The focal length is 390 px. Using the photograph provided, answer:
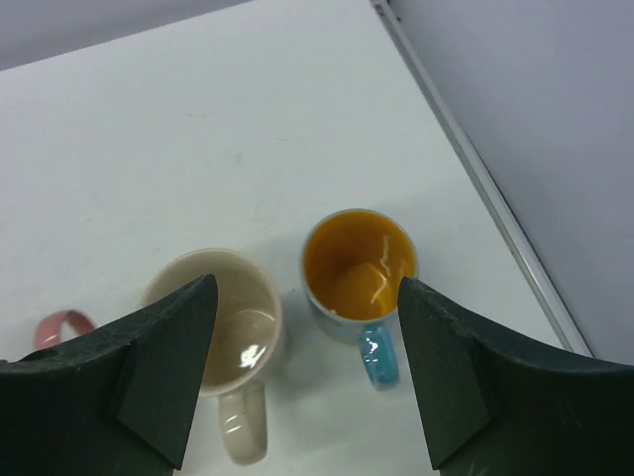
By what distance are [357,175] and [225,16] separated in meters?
0.311

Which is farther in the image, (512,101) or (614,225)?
(512,101)

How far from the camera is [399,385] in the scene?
34.5cm

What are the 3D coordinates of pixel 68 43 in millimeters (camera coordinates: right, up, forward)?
(-345, 271, 540)

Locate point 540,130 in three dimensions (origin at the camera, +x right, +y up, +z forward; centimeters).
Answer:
(21.0, 9.9, 36.0)

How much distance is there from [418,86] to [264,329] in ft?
1.111

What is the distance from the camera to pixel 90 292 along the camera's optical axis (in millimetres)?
391

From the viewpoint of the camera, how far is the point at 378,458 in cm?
32.4

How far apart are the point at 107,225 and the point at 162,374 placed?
14.82 inches

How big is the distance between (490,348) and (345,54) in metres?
0.491

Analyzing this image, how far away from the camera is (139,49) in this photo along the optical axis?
519 mm

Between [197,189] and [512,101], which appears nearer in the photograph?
[512,101]

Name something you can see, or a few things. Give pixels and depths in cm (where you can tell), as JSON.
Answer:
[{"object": "cream mug", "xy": [223, 317]}, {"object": "tabletop", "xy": [199, 130], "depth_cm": 46.2}, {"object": "blue-handled mug", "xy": [359, 262], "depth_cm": 37.5}]

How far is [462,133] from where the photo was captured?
17.68 inches

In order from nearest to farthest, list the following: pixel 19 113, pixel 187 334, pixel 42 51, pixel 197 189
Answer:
pixel 187 334
pixel 197 189
pixel 19 113
pixel 42 51

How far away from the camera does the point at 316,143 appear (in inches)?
17.57

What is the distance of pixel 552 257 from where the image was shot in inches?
15.71

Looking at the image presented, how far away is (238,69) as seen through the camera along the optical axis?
1.626ft
